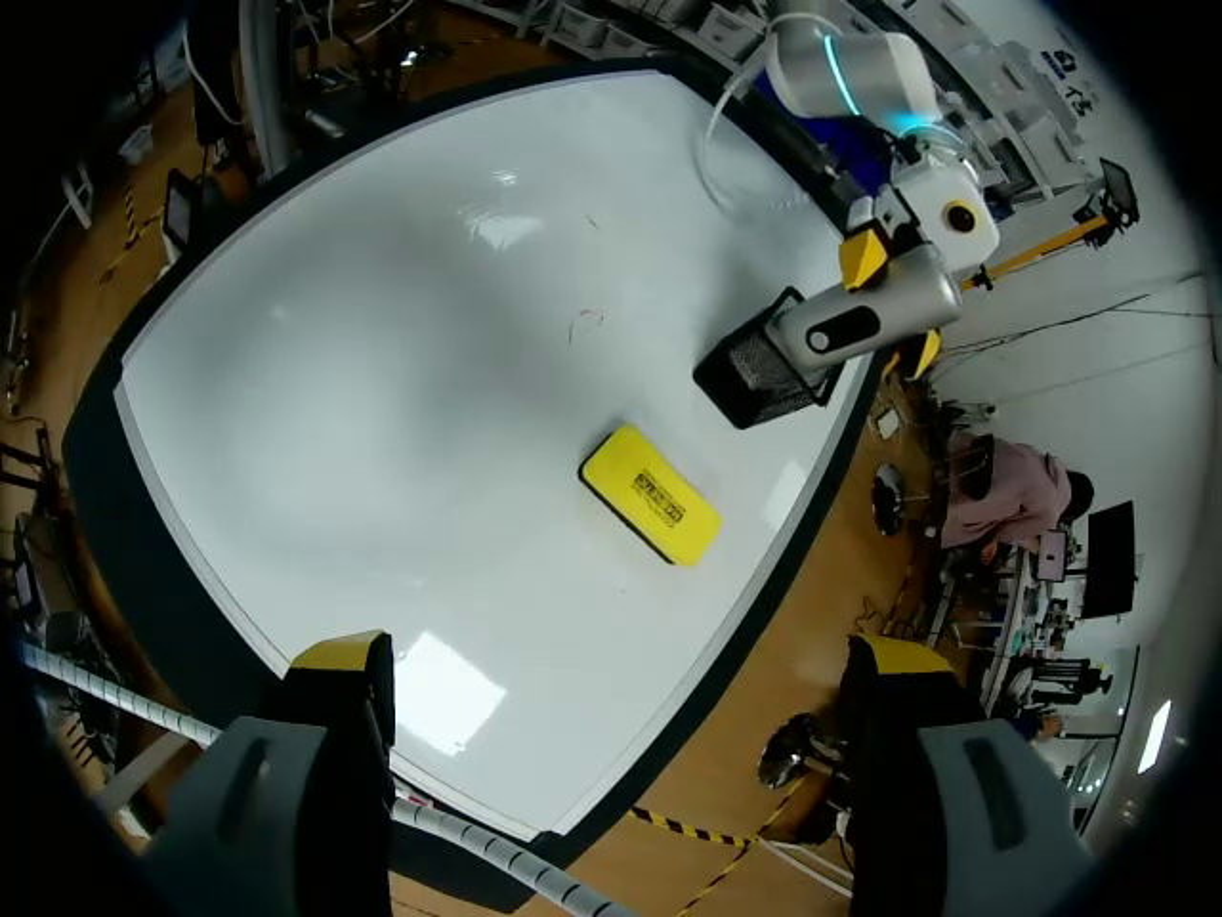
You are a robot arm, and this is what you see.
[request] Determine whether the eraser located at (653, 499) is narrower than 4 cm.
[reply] no
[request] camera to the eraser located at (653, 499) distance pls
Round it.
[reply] approximately 28 cm
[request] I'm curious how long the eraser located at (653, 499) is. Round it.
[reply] approximately 11 cm
